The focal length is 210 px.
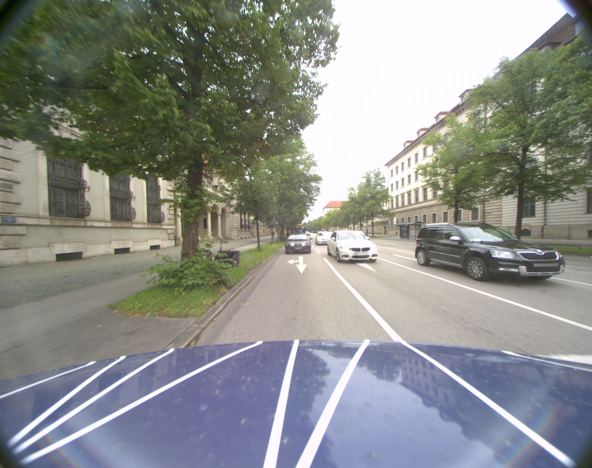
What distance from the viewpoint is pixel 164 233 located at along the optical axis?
703 inches

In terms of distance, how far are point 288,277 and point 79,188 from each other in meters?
12.3

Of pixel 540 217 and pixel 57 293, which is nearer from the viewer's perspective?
pixel 57 293

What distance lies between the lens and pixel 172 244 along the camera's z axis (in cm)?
1889

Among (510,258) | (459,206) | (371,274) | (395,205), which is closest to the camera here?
(510,258)

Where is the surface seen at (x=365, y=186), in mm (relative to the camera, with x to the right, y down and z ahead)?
(15256, -11108, 46524)

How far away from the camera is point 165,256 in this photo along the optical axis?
13.6m

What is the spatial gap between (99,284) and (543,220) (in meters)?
35.4

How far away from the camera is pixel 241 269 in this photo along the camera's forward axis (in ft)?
27.9

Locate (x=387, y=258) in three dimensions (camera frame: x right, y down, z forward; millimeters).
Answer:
(5171, 1252, 11842)

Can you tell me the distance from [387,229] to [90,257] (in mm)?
63076

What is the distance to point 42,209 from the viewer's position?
939 centimetres

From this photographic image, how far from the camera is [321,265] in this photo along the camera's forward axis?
984 cm

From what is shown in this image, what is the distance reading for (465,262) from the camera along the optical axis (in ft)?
20.1

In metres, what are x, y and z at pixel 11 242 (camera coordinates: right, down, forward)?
(-11.45, 0.24, 8.34)

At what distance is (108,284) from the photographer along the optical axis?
6.49 metres

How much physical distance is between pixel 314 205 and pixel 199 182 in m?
22.1

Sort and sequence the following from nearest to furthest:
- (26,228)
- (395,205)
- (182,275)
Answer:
(182,275) → (26,228) → (395,205)

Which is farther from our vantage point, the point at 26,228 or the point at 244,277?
the point at 26,228

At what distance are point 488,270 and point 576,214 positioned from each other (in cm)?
2467

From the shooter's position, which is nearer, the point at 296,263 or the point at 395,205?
the point at 296,263

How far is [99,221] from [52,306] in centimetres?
990

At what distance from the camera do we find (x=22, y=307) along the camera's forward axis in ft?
15.1
